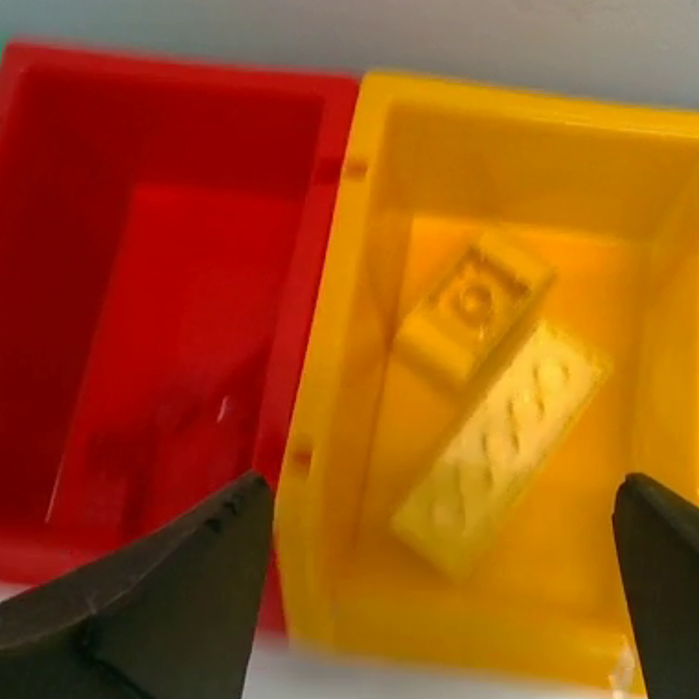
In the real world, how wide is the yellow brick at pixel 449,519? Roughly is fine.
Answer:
~3 cm
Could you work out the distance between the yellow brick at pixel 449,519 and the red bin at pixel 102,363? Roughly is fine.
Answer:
~15 cm
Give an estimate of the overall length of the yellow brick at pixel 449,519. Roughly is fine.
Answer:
~10 cm
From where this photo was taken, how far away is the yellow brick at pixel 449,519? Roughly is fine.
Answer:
~25 cm
